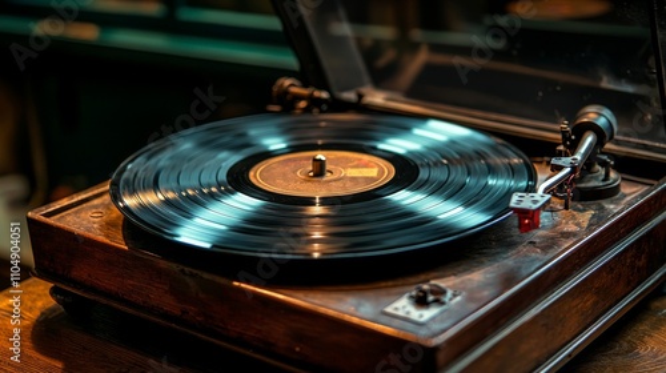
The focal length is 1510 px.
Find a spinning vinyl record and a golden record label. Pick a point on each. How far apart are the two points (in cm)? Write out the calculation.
Spinning vinyl record: at (321, 185), depth ≈ 104.9 cm
Golden record label: at (332, 179), depth ≈ 106.3 cm
Difference across the image ≈ 0.9 cm
Depth difference = 106.3 - 104.9 = 1.4 cm
Total distance = √(difference across the image² + depth difference²) = √(0.9² + 1.4²) = 1.7 cm
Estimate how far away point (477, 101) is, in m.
1.26
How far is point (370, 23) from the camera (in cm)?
135.0
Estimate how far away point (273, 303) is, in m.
0.91
